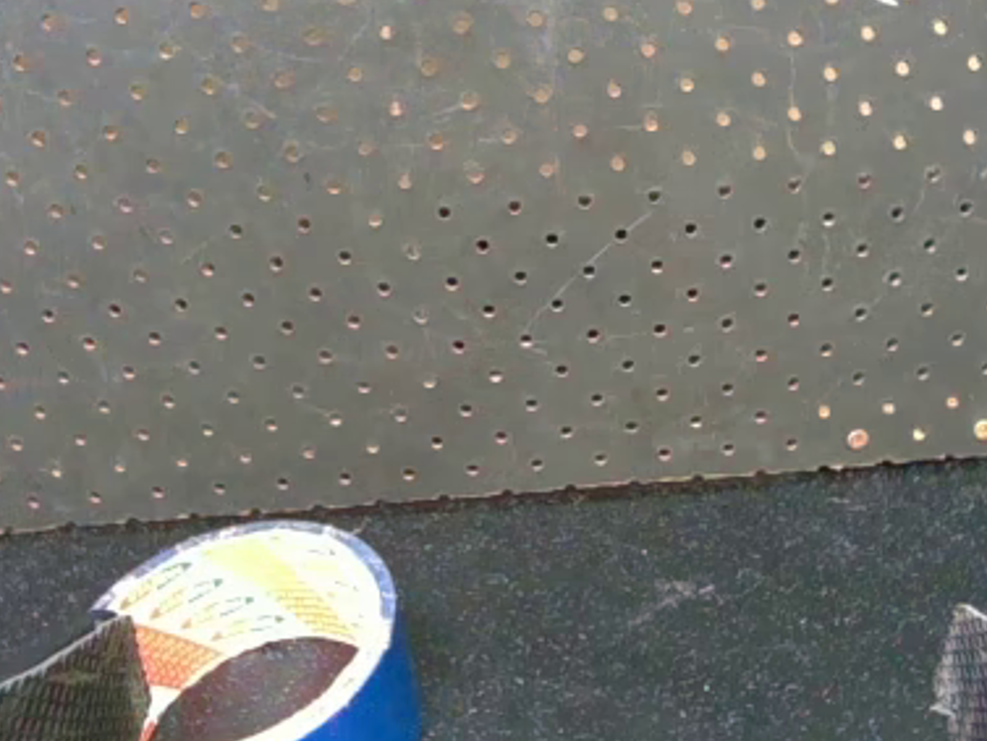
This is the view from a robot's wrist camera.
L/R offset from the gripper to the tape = 0.081 meters to the left
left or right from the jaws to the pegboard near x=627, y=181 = right
